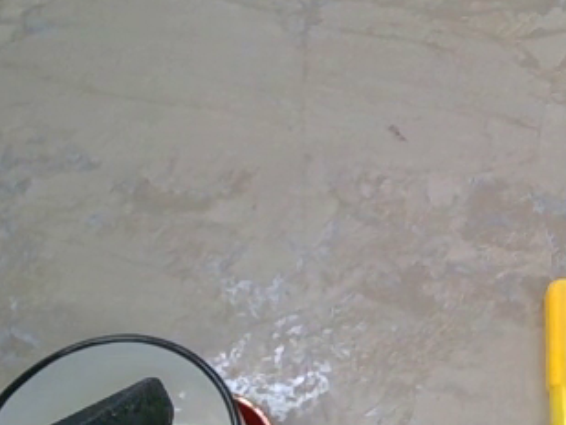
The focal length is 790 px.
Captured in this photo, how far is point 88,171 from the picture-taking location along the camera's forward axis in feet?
1.485

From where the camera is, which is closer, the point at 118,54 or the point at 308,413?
the point at 308,413

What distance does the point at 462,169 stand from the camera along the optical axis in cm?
42.1

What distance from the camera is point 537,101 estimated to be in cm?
43.5

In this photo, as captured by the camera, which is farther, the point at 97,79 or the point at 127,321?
the point at 97,79

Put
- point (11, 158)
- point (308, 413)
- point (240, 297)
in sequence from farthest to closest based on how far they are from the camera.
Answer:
point (11, 158)
point (240, 297)
point (308, 413)

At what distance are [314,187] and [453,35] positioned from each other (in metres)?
0.131

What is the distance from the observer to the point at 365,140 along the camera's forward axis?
43.9cm

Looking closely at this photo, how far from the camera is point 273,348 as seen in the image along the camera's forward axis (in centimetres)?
38.7

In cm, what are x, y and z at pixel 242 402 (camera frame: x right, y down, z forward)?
(-1.7, 8.7, 37.0)

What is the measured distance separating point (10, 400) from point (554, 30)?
352 millimetres

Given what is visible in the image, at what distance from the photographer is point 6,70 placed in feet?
1.621

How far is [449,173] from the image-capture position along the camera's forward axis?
42.1cm

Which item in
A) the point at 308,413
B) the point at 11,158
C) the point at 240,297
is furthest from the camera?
the point at 11,158

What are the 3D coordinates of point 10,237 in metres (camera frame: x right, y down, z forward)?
(-0.134, 0.014, 0.439)

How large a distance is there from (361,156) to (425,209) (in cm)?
4.8

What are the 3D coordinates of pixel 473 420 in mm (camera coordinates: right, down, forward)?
(89, 97, 355)

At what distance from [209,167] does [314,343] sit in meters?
0.117

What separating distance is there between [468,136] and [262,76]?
123 mm

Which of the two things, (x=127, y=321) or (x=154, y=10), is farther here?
(x=154, y=10)

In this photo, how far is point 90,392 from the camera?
0.963 feet

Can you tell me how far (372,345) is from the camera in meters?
0.381

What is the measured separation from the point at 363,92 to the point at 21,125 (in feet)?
0.616
